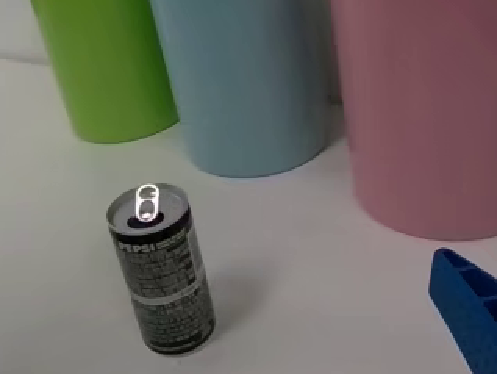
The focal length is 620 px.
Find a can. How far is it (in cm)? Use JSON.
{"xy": [163, 269], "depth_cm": 37.4}
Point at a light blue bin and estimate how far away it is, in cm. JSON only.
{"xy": [243, 41], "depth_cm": 52.6}
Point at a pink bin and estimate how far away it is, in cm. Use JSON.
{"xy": [449, 63], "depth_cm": 39.6}
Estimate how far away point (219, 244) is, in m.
0.502
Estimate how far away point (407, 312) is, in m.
0.402
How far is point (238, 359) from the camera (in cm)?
39.3
